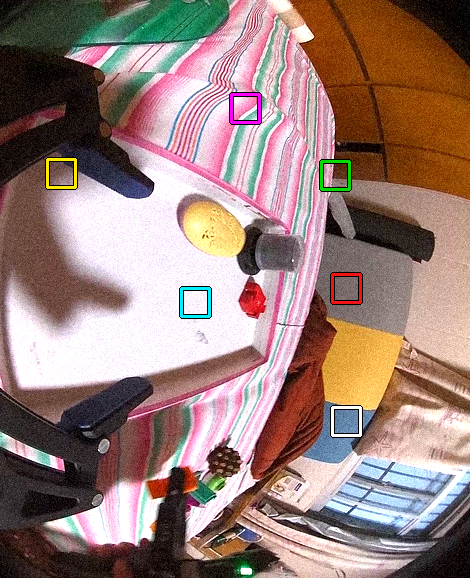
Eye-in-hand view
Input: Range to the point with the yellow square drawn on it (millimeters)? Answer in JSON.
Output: {"answer_mm": 101}
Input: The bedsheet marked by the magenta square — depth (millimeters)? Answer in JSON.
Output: {"answer_mm": 198}
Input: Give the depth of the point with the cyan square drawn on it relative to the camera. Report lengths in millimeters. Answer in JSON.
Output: {"answer_mm": 213}
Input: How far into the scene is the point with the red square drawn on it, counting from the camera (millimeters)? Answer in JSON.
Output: {"answer_mm": 871}
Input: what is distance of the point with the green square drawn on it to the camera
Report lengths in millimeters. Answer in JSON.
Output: {"answer_mm": 1138}
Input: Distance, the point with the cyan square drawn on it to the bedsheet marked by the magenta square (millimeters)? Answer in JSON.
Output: {"answer_mm": 232}
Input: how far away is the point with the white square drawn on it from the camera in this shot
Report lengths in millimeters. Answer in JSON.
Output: {"answer_mm": 791}
